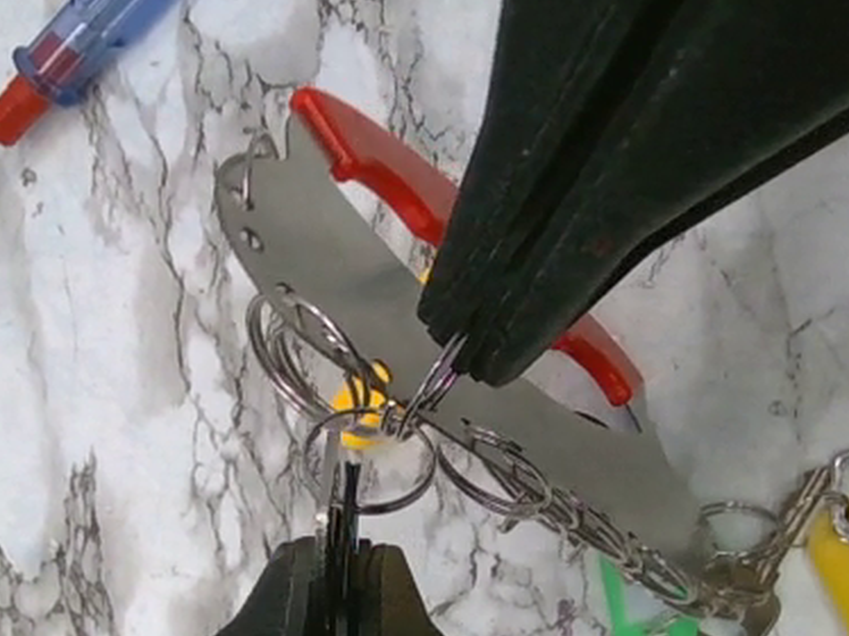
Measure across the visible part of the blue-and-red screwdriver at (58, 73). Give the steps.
Real size ~ 2.4 cm
Opposite edges: (29, 45), (83, 97)
Size in the image = sqrt((83 - 29)**2 + (97 - 45)**2) = 75 px
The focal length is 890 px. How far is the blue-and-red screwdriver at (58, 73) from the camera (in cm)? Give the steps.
Distance = focal length * real size / size in the image = 890 * 2.4 / 75 = 28.5 cm
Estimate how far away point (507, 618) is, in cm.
25.4
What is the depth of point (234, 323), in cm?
28.6
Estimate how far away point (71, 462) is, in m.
0.316
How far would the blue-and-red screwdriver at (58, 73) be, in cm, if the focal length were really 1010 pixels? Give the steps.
Distance = focal length * real size / size in the image = 1010 * 2.4 / 75 = 32.3 cm
